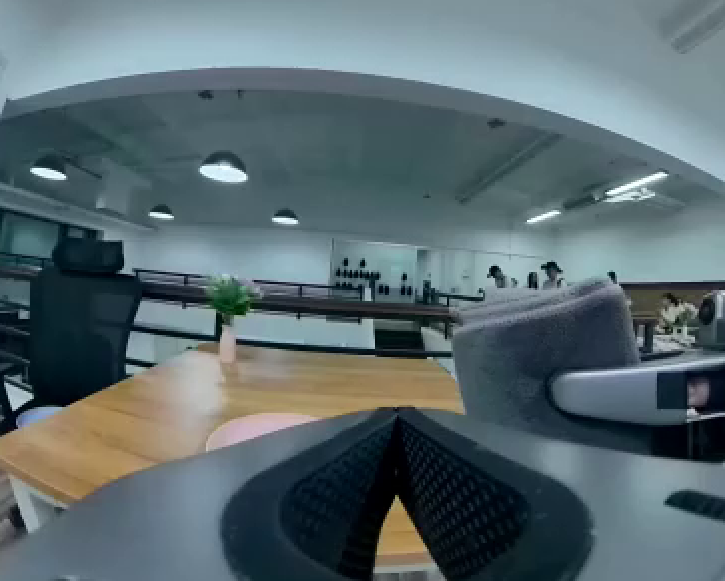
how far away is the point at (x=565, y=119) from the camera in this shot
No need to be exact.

1.4 m

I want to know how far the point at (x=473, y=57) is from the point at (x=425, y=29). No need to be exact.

0.3 m

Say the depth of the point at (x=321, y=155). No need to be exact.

4.3 m

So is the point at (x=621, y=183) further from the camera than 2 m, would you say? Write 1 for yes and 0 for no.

1

